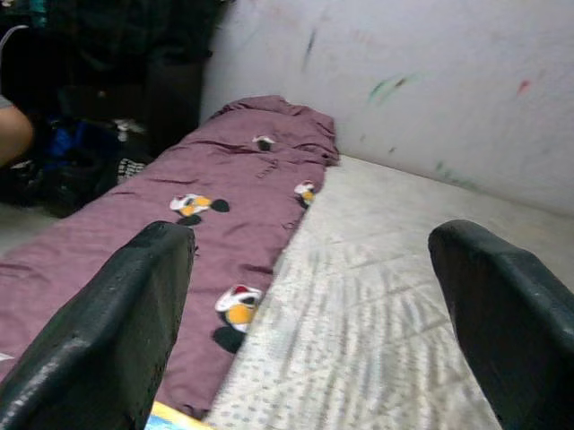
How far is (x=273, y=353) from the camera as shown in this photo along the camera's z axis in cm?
55.5

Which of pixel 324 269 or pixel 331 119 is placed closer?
pixel 324 269

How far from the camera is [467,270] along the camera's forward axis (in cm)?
8.4

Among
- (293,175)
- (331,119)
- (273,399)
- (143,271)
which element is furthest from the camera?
(331,119)

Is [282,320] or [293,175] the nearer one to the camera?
[282,320]

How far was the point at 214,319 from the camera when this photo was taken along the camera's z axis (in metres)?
0.565

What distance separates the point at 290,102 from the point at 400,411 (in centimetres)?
113.4

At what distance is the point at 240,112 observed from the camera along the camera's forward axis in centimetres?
130.6

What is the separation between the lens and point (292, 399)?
494 millimetres

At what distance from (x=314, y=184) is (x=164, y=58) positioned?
0.575m

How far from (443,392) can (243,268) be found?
379 mm

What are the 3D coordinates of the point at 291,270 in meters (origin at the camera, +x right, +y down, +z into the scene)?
(0.008, 0.118, 0.736)

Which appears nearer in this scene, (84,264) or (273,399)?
(273,399)

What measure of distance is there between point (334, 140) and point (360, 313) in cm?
80.6

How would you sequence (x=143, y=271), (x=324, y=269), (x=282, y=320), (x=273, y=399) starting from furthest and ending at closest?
(x=324, y=269) > (x=282, y=320) > (x=273, y=399) > (x=143, y=271)

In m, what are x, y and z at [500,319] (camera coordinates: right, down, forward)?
(0.042, 0.021, 0.072)

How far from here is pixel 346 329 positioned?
625mm

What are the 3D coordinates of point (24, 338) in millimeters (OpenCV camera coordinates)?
(-341, 165, 477)

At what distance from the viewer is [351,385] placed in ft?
1.738

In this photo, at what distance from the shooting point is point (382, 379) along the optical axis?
21.63 inches

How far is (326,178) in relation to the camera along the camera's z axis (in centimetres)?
117.0

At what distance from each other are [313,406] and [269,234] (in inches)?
14.97

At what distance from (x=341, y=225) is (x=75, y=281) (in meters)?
0.591
